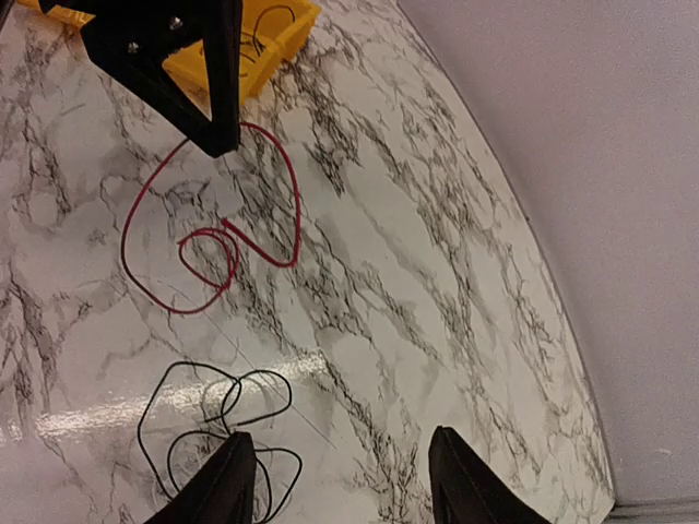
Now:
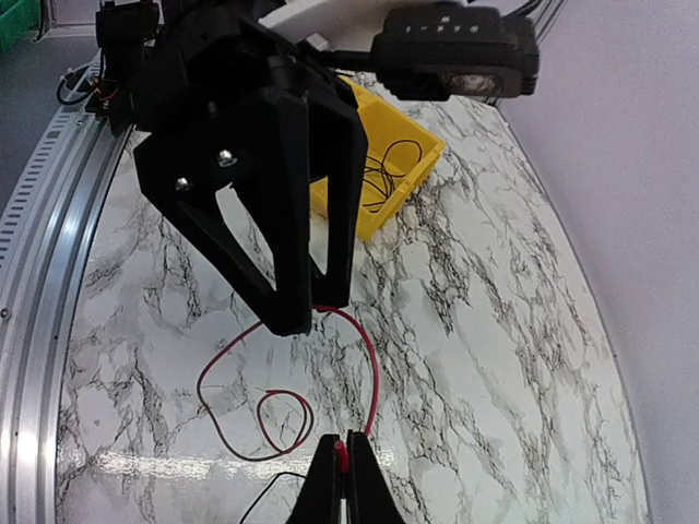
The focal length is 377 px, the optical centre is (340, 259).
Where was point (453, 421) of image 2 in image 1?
[358, 286]
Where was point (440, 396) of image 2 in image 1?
[339, 260]
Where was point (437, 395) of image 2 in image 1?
[335, 259]
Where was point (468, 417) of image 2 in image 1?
[373, 280]
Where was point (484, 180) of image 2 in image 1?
[369, 50]
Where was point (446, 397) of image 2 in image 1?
[345, 261]
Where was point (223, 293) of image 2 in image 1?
[91, 184]
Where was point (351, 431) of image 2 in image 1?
[244, 306]
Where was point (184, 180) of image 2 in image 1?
moved
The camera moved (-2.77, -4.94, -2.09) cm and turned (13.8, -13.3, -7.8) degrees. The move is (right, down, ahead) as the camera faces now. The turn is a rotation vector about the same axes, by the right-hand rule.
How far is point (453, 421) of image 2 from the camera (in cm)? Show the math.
Match in image 1: (358, 286)
Lens distortion: too large to triangulate
Estimated depth: about 34.4 cm
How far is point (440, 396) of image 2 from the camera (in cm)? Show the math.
Match in image 1: (339, 260)
Lens distortion: too large to triangulate
Estimated depth: about 35.6 cm
